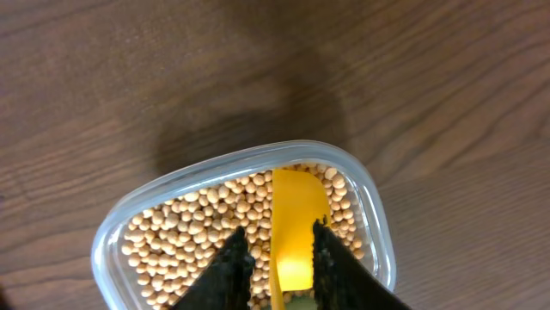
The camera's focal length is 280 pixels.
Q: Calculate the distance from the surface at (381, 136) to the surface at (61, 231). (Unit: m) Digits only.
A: 0.266
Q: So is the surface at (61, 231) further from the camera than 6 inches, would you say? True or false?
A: true
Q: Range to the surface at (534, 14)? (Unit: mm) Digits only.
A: 197
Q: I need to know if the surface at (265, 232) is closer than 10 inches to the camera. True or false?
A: true
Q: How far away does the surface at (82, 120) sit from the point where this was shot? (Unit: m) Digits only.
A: 0.205
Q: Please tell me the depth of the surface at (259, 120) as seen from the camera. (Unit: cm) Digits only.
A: 20.8
